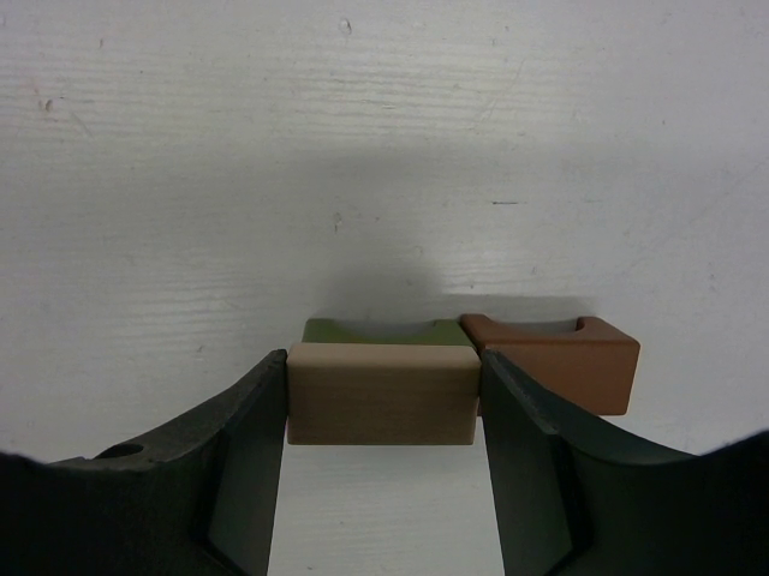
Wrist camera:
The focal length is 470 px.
Prompt: Scanning the picture left to right like English text, which would you reach first, the brown notched block near (x=559, y=360) or the tan block near (x=381, y=397)?
Response: the tan block

Prompt: If someone at the camera is told to take the leftmost of the two, which do they pick, the tan block near (x=381, y=397) or the brown notched block near (x=559, y=360)?
Response: the tan block

